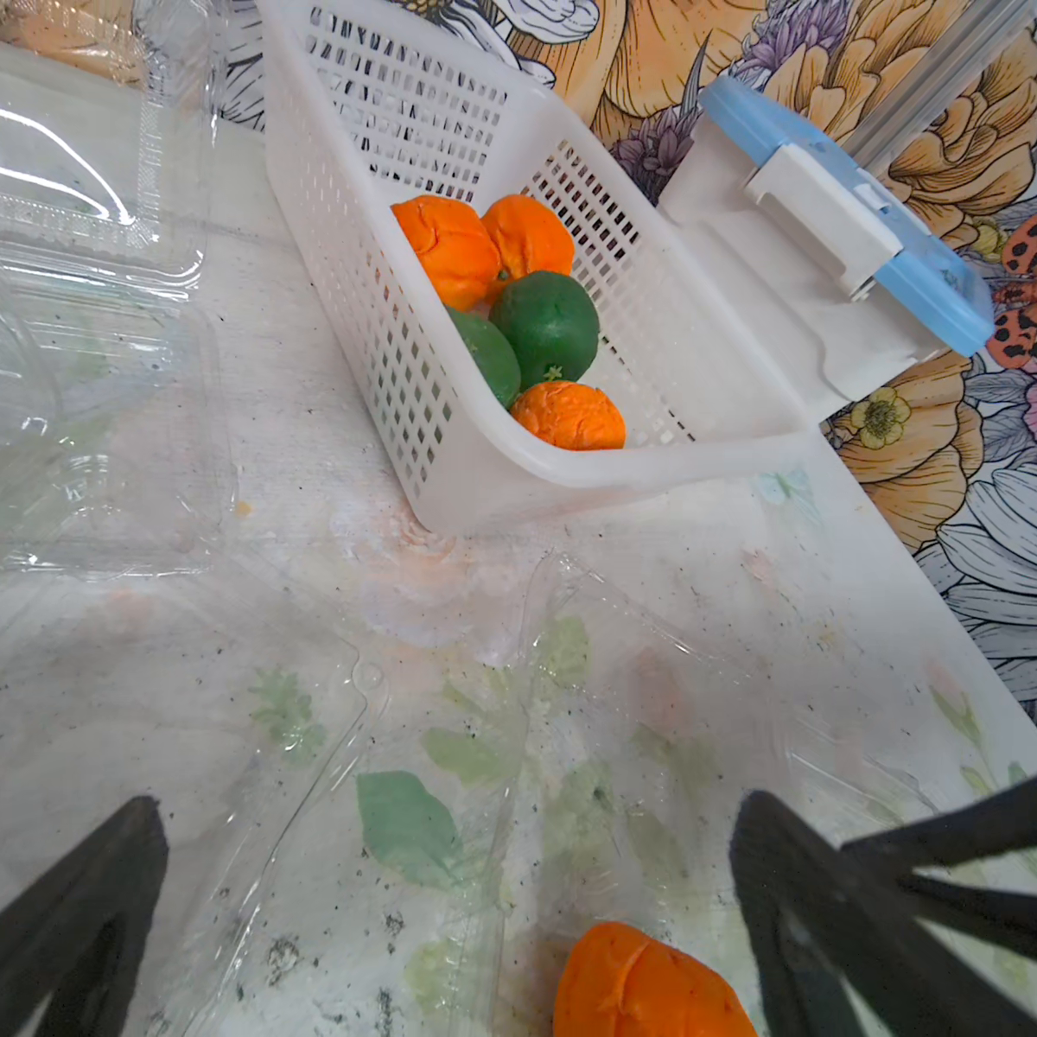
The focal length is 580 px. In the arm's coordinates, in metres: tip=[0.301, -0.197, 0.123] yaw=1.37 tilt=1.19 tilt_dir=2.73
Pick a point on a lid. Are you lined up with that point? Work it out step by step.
Lid: at (852, 213)
Spot straight below the gripper: (279, 907)
Error right in the image ≈ 0.250 m
Error up in the image ≈ 0.332 m
Image right, in the arm's axes = (cos(yaw), sin(yaw)) = (cos(1.37), sin(1.37)) = (0.199, 0.980)
Image up, in the arm's axes = (-sin(yaw), cos(yaw)) = (-0.980, 0.199)
Move = error right × image right + error up × image up = 0.250 × (0.199, 0.980) + 0.332 × (-0.980, 0.199) = (-0.276, 0.311) m
New position = tip + move = (0.301, -0.197) + (-0.276, 0.311) = (0.025, 0.114) m
Distance to move = √((-0.276)² + 0.311²) = 0.416 m
Lined up (within 0.02 m)? 0.416 ≥ 0.02, so no
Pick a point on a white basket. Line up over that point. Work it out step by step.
White basket: at (397, 117)
Spot straight below the gripper: (279, 907)
Error right in the image ≈ -0.011 m (measured parallel to the ground, though from here the point appears right of the landing spot)
Error up in the image ≈ 0.416 m
Image right, in the arm's axes = (cos(yaw), sin(yaw)) = (cos(1.37), sin(1.37)) = (0.199, 0.980)
Image up, in the arm's axes = (-sin(yaw), cos(yaw)) = (-0.980, 0.199)
Move = error right × image right + error up × image up = -0.011 × (0.199, 0.980) + 0.416 × (-0.980, 0.199) = (-0.410, 0.072) m
New position = tip + move = (0.301, -0.197) + (-0.410, 0.072) = (-0.109, -0.125) m
Distance to move = √((-0.410)² + 0.072²) = 0.416 m
Lined up before moving (within 0.02 m)? 0.416 ≥ 0.02, so no
